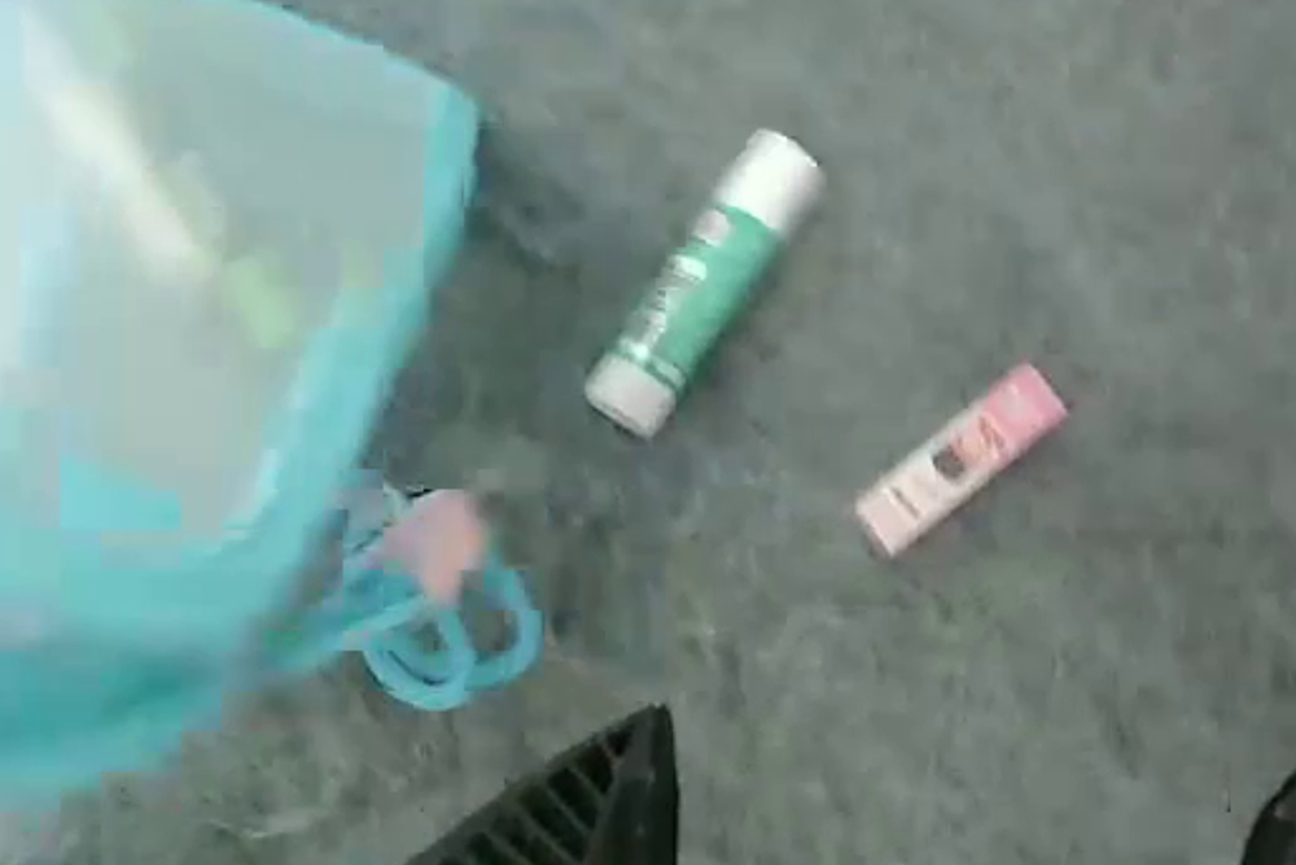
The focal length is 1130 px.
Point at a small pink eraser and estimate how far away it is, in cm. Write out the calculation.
Location: (994, 429)
Edge pixels: (869, 533), (1048, 386)
Size in pixels = √((1048 − 869)² + (533 − 386)²) = 232 px
Actual size ≈ 6.2 cm
Depth = focal length × actual size ÷ size in pixels = 1130 × 6.2 ÷ 232 = 30.2 cm
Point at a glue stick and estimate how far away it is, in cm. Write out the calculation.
Location: (709, 278)
Edge pixels: (613, 418), (798, 147)
Size in pixels = √((798 − 613)² + (418 − 147)²) = 328 px
Actual size ≈ 8.4 cm
Depth = focal length × actual size ÷ size in pixels = 1130 × 8.4 ÷ 328 = 28.9 cm
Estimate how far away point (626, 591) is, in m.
0.295
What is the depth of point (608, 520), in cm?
29.7
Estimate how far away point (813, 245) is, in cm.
30.9
